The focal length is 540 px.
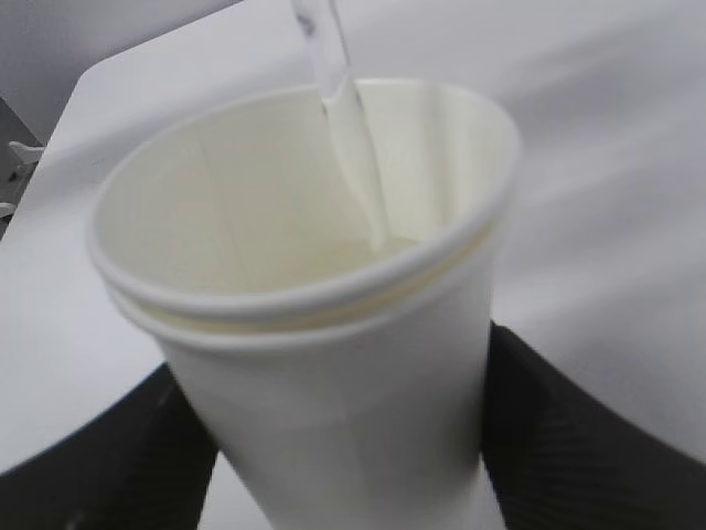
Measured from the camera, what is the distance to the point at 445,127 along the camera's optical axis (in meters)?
0.108

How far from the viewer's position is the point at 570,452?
0.242 ft

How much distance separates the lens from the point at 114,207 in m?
0.094

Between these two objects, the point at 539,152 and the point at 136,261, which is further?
the point at 539,152

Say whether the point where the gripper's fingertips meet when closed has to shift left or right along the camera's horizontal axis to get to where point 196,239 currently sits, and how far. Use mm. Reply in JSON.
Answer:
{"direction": "left", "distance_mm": 32}

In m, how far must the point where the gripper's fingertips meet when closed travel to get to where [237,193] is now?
0.045

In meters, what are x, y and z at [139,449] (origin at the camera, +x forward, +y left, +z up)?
(0.074, 0.029, -0.028)

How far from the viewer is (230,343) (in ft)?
0.231

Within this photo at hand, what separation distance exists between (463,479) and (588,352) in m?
0.095

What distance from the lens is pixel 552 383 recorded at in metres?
0.091

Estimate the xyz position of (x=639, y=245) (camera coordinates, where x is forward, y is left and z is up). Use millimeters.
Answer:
(215, -112, 0)

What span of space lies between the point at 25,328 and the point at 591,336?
11.48 inches

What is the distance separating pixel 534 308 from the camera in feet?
0.689

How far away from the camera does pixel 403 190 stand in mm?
124

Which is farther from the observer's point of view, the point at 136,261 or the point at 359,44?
the point at 359,44

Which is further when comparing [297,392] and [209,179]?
[209,179]

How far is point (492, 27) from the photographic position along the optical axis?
388 millimetres

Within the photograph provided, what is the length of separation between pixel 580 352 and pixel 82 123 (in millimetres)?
489

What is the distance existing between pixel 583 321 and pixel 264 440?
14.9 cm

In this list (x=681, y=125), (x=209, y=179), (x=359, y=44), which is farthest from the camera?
(x=359, y=44)

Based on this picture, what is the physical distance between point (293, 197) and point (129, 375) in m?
0.170

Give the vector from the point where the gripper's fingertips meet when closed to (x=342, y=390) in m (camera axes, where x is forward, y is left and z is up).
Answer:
(-0.045, 0.001, 0.005)

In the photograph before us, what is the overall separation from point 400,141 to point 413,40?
0.328 meters

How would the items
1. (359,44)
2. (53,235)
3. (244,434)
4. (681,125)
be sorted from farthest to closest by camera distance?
(359,44)
(53,235)
(681,125)
(244,434)

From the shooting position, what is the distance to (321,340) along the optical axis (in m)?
0.069

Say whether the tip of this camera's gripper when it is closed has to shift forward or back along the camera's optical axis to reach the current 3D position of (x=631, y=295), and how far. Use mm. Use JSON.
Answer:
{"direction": "forward", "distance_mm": 80}

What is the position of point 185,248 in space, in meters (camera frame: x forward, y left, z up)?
(0.111, 0.035, -0.001)
